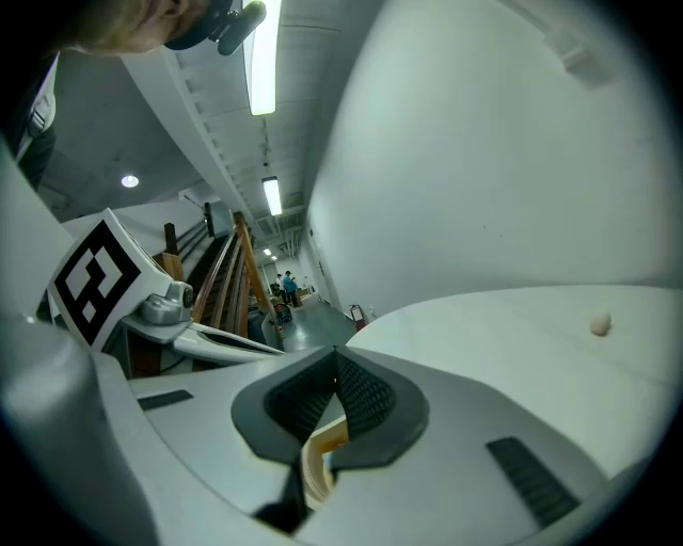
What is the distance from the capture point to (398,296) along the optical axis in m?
1.137

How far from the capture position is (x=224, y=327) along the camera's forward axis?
106.9 centimetres

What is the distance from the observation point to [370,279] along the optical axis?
1495 millimetres

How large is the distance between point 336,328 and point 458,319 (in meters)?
2.495

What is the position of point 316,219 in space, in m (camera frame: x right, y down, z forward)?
(-0.384, -0.848, 2.671)

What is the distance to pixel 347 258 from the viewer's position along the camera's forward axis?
1886mm

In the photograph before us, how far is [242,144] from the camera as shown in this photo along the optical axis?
139.3cm

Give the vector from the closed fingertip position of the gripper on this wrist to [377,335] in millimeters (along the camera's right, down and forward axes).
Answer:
(131, 164, 391)

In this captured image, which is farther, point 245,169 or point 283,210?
point 283,210

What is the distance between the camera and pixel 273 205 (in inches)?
99.21

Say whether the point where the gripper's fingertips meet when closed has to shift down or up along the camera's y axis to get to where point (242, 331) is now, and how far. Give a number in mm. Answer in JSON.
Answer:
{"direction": "down", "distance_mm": 590}

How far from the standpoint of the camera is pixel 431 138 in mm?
498

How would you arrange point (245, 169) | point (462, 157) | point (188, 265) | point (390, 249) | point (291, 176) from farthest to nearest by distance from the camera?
1. point (188, 265)
2. point (291, 176)
3. point (245, 169)
4. point (390, 249)
5. point (462, 157)

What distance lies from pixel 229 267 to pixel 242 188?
1.519 metres

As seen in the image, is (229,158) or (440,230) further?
(229,158)

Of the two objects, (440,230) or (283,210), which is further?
(283,210)

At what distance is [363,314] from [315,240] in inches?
74.80

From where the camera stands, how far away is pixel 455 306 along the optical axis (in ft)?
1.530

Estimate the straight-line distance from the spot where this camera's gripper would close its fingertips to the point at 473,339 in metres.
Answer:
0.387

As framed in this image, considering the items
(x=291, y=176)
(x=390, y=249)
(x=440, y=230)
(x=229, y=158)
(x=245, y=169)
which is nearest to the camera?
(x=440, y=230)

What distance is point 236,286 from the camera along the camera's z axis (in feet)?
4.951

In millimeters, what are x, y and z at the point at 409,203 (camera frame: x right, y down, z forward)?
(362, -340, 763)

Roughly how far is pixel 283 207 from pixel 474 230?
337.8cm

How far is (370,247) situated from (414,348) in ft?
3.320

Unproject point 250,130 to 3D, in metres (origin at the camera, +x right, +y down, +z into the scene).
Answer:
(-0.925, -1.444, 1.251)

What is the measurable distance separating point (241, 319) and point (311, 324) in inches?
70.44

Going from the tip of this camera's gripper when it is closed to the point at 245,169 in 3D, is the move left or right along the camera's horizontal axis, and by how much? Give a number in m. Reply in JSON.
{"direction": "left", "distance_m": 1.257}
